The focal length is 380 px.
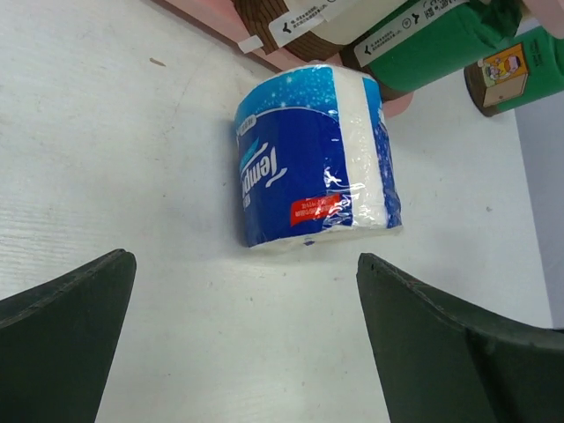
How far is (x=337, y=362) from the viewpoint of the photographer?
0.336 metres

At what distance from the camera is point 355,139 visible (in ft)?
0.808

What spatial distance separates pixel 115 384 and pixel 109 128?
16.3 cm

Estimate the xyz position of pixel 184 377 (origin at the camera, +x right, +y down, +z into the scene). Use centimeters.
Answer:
(-6.5, 11.0, 24.7)

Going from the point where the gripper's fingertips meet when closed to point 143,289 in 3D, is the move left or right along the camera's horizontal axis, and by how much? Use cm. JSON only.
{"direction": "left", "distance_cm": 7.5}

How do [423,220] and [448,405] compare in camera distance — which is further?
[423,220]

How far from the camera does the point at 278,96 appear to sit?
0.817 ft

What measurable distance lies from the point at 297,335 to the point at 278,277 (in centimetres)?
5.1

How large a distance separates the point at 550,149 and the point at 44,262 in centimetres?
83.8

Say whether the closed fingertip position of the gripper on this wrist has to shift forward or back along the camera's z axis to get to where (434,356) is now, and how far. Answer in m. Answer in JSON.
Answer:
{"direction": "back", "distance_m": 0.064}

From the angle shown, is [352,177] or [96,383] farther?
[352,177]

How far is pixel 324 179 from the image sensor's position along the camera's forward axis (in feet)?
0.773

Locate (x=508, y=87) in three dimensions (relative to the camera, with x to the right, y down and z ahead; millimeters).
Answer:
(347, -190, 608)

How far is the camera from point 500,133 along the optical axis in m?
0.694

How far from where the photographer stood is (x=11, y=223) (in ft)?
0.661

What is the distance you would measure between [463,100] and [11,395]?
0.682 metres

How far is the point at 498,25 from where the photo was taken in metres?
0.312

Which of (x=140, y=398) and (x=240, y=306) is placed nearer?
(x=140, y=398)

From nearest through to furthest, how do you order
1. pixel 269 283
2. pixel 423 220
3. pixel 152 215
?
pixel 152 215 → pixel 269 283 → pixel 423 220

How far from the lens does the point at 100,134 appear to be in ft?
0.799

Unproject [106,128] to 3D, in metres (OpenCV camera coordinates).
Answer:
(-0.118, -0.056, 0.247)

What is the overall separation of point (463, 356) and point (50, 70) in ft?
0.876

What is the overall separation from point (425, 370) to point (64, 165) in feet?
0.739

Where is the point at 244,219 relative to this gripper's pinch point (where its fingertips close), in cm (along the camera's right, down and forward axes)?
(-1.5, -1.2, 15.5)

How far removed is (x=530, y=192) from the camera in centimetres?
75.0

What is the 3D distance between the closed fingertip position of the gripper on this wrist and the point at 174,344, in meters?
0.133

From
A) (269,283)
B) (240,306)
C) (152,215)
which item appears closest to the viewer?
(152,215)
